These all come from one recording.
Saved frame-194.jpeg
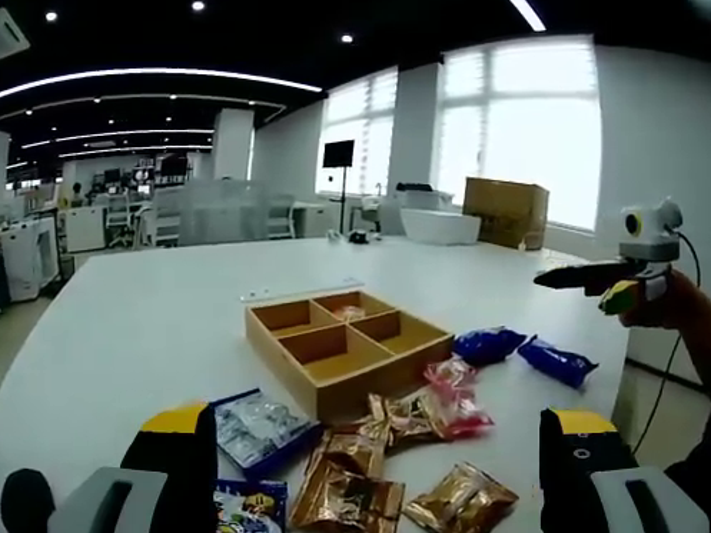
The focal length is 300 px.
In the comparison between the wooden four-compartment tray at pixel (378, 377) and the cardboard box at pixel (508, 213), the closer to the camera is the wooden four-compartment tray.
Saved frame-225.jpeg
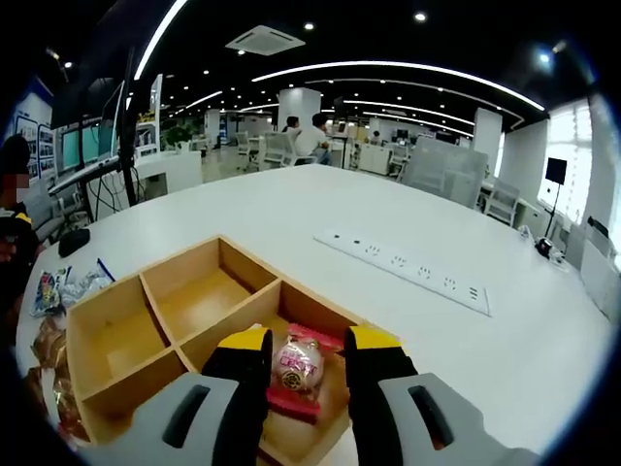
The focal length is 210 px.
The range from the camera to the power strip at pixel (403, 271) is 26 centimetres.
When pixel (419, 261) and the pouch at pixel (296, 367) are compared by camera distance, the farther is pixel (419, 261).
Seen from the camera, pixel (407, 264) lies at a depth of 27 centimetres.
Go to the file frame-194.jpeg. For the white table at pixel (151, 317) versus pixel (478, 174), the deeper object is pixel (478, 174).
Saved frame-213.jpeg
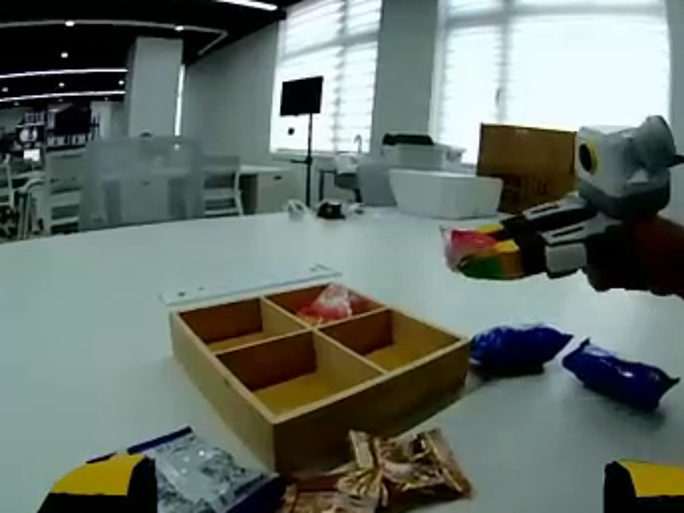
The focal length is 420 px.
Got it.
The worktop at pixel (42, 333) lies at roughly 40 centimetres from the camera.
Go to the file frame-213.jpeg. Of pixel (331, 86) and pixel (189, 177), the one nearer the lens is pixel (189, 177).
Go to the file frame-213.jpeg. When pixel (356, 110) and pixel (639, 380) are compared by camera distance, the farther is pixel (356, 110).
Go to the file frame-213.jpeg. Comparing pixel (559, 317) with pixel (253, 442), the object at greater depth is pixel (559, 317).
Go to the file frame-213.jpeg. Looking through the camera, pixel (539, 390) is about 35 centimetres away.
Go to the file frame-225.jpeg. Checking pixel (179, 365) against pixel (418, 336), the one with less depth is pixel (179, 365).
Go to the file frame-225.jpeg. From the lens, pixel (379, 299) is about 21 centimetres away.
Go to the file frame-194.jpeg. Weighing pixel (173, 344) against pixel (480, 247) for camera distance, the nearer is pixel (173, 344).
